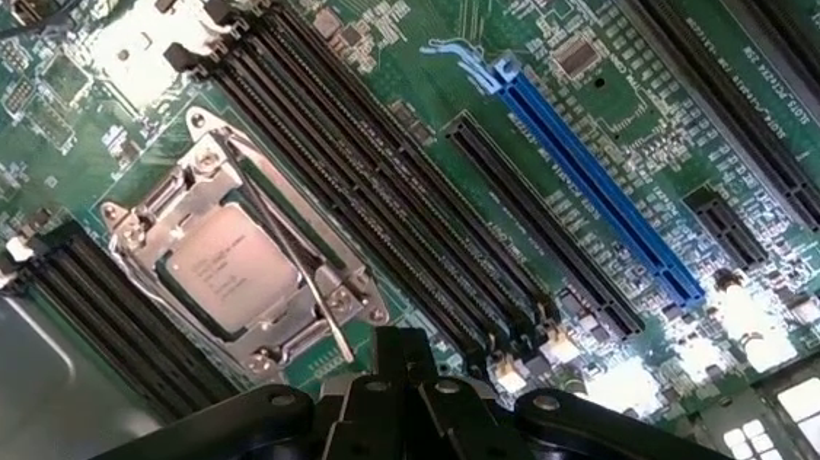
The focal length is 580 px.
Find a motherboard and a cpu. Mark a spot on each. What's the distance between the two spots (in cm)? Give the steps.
Motherboard: at (472, 22), depth ≈ 17.4 cm
Cpu: at (227, 267), depth ≈ 21.2 cm
Gap in the image plane ≈ 11.5 cm
Depth gap = 21.2 - 17.4 = 3.8 cm
Distance = √(gap in the image plane² + depth gap²) = √(11.5² + 3.8²) = 12.1 cm
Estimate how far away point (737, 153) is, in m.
0.170
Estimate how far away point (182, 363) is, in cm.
23.9
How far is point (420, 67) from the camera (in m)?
0.182
